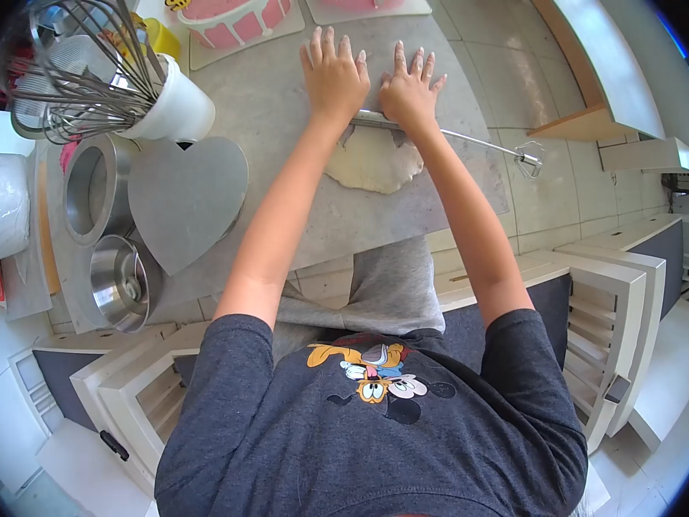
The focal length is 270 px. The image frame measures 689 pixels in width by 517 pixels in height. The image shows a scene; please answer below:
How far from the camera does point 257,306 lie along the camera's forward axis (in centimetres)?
22.7

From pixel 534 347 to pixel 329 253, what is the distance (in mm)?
279

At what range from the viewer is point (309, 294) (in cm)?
85.4

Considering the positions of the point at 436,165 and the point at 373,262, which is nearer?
the point at 436,165

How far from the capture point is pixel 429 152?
27.6cm

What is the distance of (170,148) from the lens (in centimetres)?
26.3

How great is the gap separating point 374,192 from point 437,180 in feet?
0.307

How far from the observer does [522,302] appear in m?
0.218

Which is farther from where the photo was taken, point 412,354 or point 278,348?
point 278,348

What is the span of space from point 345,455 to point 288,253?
20.1 cm

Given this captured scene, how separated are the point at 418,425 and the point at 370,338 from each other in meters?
0.195

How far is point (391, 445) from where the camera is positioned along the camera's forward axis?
15.6cm

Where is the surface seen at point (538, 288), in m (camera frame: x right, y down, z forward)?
(0.504, 0.073, 0.550)

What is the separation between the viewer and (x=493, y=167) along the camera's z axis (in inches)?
13.47

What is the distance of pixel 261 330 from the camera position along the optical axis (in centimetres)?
22.1

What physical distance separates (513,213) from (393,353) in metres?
0.796

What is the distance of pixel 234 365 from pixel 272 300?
7.8 centimetres

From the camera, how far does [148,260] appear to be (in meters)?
0.300

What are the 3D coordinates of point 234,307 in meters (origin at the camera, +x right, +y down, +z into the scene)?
(-0.098, 0.043, 0.220)

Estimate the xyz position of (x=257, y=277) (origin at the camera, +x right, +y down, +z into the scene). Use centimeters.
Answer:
(-8.3, 1.8, 24.2)
